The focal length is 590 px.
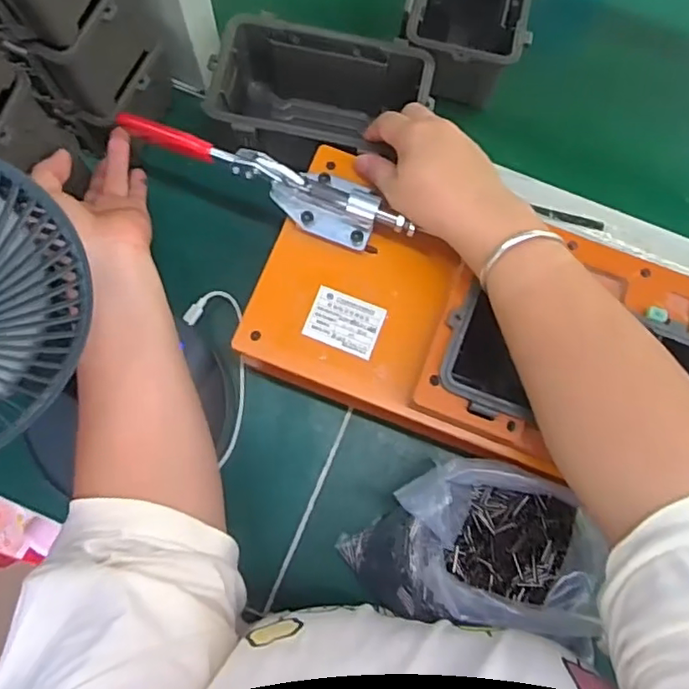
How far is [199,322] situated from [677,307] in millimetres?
371

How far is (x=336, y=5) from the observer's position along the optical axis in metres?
0.973

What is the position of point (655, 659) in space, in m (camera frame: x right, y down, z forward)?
(0.153, 0.155, 0.293)

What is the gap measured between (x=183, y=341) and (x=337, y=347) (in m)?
0.140

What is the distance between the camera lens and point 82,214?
0.409 metres

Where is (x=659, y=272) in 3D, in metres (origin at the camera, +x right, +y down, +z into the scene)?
(0.228, -0.052, 0.430)

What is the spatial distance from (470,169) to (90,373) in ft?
0.931

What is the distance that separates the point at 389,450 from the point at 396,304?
129 mm

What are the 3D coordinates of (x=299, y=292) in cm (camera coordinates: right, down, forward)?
(-3.4, -3.9, 45.4)

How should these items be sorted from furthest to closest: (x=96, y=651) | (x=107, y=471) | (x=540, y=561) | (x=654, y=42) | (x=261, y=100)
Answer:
(x=654, y=42) → (x=261, y=100) → (x=540, y=561) → (x=107, y=471) → (x=96, y=651)

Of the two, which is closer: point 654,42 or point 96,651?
point 96,651

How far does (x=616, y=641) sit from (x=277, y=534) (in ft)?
0.851

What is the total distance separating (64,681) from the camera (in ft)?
0.918

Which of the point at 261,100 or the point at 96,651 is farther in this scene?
the point at 261,100

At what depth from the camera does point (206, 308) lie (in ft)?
1.662

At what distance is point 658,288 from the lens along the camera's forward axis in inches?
16.91

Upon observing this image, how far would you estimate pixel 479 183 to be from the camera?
0.386m

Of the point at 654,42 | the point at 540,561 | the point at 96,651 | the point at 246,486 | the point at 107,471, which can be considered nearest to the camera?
the point at 96,651

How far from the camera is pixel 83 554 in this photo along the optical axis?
358 mm

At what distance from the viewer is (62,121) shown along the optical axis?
0.477 metres

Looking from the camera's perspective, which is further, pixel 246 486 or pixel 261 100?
pixel 261 100

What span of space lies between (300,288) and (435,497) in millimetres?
184

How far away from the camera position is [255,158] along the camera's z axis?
0.430 meters
